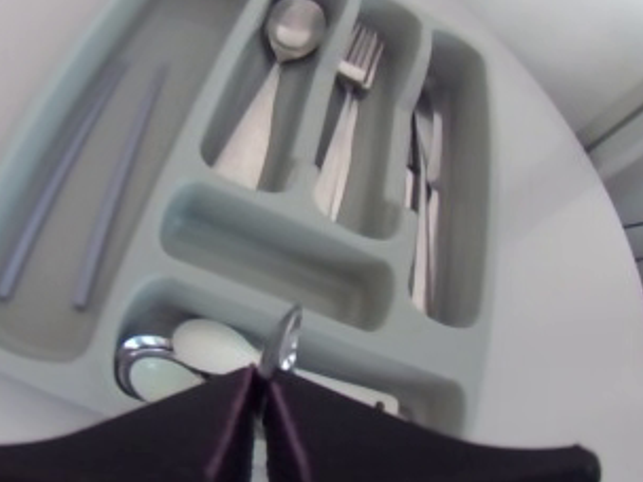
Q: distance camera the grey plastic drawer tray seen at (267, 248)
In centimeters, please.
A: 26.0 cm.
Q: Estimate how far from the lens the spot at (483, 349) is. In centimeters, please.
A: 26.6 cm.
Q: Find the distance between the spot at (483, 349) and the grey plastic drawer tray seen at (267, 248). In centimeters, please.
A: 13.8 cm.
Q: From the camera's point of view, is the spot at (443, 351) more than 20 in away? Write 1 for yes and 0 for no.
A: 0
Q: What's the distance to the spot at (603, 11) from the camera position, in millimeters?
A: 583 mm.
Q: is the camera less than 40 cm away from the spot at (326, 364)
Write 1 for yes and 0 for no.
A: 1
